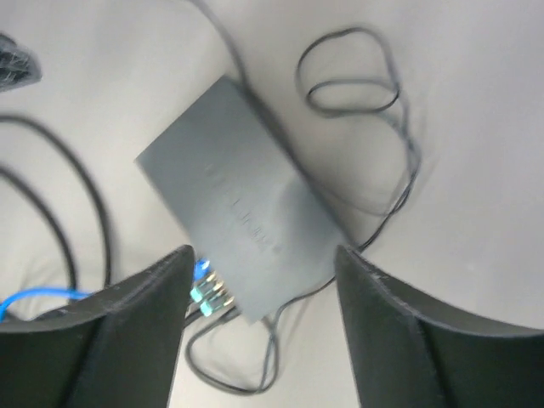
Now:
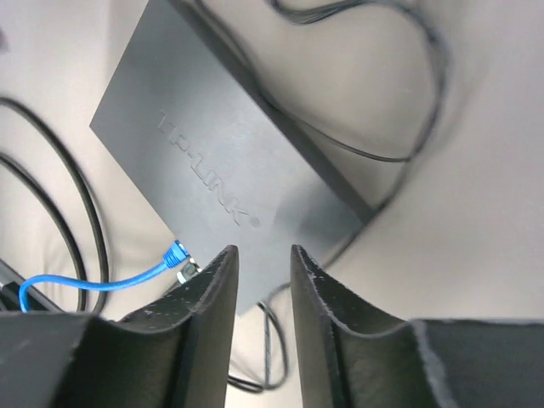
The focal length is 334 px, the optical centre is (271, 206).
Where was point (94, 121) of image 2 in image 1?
[140, 158]
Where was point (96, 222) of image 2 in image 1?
[106, 241]
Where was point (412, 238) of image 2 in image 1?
[384, 269]
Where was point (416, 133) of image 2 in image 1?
[392, 199]
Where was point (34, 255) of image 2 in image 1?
[14, 271]
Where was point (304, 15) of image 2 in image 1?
[327, 112]
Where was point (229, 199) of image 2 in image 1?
[258, 231]
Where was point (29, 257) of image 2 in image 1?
[6, 273]
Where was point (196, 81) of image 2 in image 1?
[245, 143]
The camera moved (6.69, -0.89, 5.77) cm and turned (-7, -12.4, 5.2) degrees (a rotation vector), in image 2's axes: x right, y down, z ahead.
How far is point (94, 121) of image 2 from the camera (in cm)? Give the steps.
Same point in image 1: (140, 158)
Lens distortion: small
Corrected for the turn = (140, 158) rotated by (7, 12.4, -5.2) degrees = (211, 128)
Disparity in x = 211 − 94 = 117 px
Pixels from centre = 211 − 271 = -60 px
Depth = (focal length × move right − pixels from centre × move ahead) ÷ disparity = (334 × 6.69 − (-60) × 5.77) ÷ 117 = (2234.46 − (-346.2)) ÷ 117 = 2580.66 ÷ 117 = 22.1 cm
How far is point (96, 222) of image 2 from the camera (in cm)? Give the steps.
Same point in image 1: (106, 241)
Lens distortion: small
Corrected for the turn = (106, 241) rotated by (7, 12.4, -5.2) degrees = (191, 209)
Disparity in x = 191 − 96 = 95 px
Pixels from centre = 191 − 271 = -80 px
Depth = (focal length × move right − pixels from centre × move ahead) ÷ disparity = (334 × 6.69 − (-80) × 5.77) ÷ 95 = (2234.46 − (-461.6)) ÷ 95 = 2696.06 ÷ 95 = 28.4 cm
